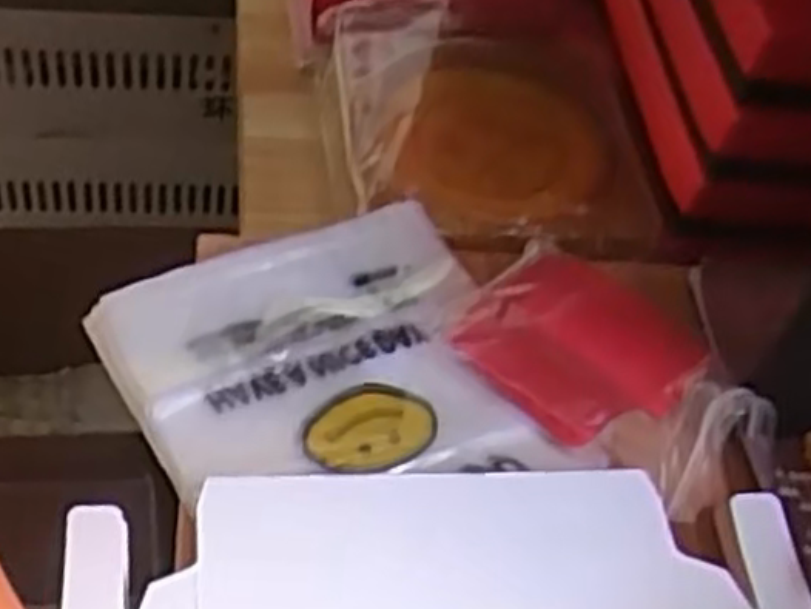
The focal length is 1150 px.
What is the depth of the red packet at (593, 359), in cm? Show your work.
Edge pixels: (489, 283), (666, 415)
Physical span ≈ 11.6 cm
Span in the image = √((666 - 489)² + (415 - 283)²) = 221 px
Distance = focal length · physical span / span in the image = 1150 · 11.6 / 221 = 60.4 cm
